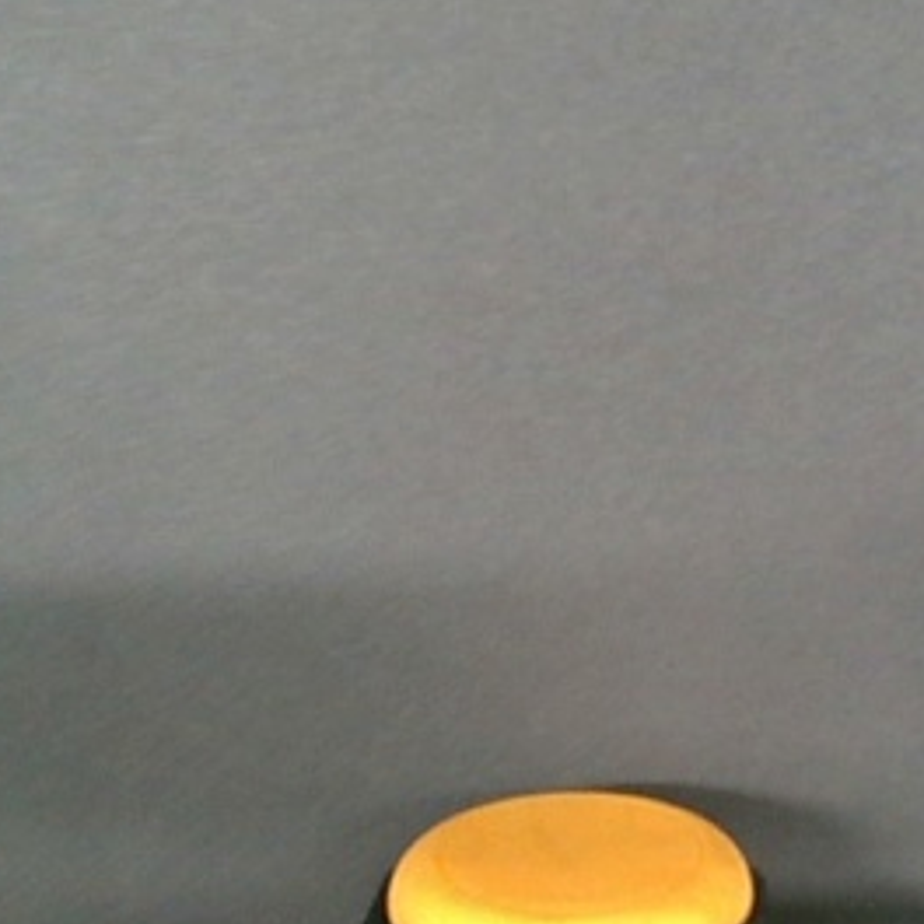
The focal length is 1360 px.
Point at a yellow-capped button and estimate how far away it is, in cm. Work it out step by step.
Position in the image: (572, 904)
Edges: (390, 906), (750, 906)
Size in pixels = 750 − 390 = 360 px
Physical size ≈ 3.8 cm
Depth = focal length × physical size / size in pixels = 1360 × 3.8 / 360 = 14.4 cm
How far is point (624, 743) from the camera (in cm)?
17.4
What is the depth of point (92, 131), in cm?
17.0
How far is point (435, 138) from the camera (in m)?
0.167
